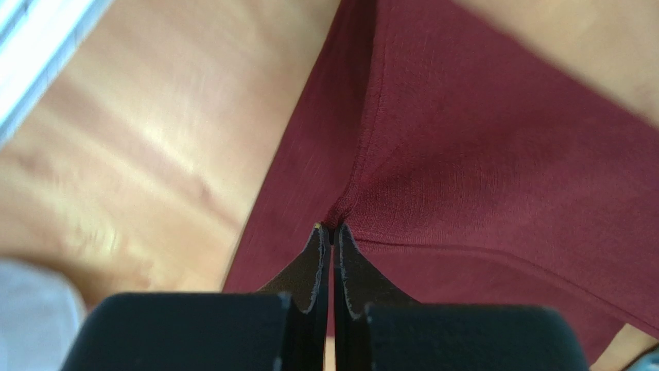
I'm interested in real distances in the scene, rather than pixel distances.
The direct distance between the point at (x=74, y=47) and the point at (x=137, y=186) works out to 9.3 cm.
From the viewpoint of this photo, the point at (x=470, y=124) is 27.2 cm away.
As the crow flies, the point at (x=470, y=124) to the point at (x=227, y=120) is 19.0 cm.
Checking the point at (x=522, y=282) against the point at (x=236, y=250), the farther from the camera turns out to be the point at (x=522, y=282).
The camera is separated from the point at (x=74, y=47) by 19.9 cm.
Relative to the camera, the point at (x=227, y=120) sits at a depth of 23.4 cm.
